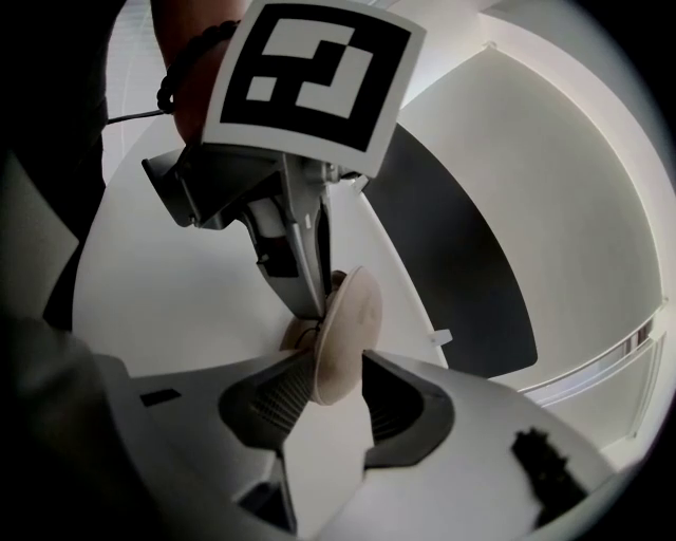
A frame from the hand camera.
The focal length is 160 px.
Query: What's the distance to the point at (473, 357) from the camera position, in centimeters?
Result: 30.7 cm
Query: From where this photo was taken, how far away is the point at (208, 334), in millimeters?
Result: 118 mm
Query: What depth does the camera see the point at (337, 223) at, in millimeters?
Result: 341 mm
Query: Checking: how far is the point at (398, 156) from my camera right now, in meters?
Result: 0.405 m
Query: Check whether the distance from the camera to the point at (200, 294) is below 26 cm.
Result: Yep
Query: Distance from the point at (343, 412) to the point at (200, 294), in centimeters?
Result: 21.3 cm
